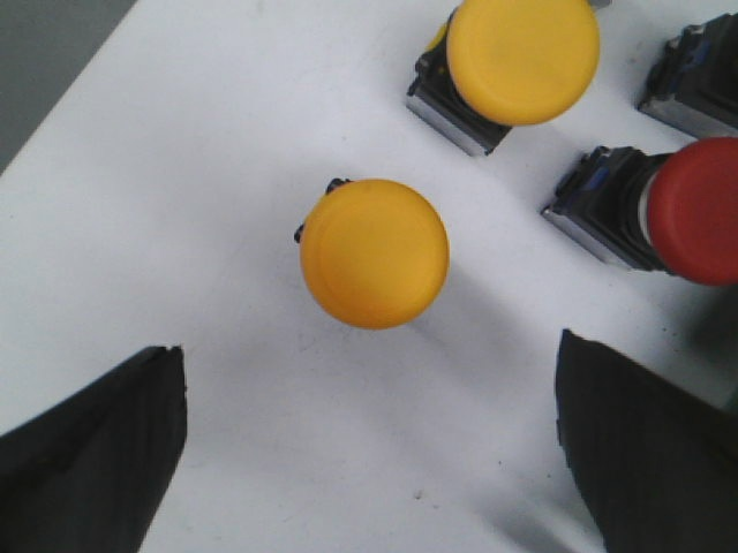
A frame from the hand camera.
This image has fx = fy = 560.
If the red button @ <693, 198> were slid straight up to the top edge of the photo, would it still be in the right half?
Yes
Someone told to hand over the left one of the yellow button @ <373, 242> and the red button @ <693, 198>, as seen in this photo, gives the yellow button @ <373, 242>. Was that wrong?
No
